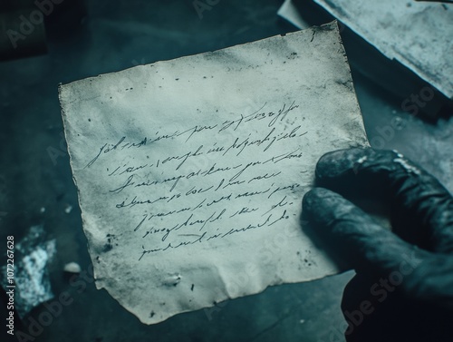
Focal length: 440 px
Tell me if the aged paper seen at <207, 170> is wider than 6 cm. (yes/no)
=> yes
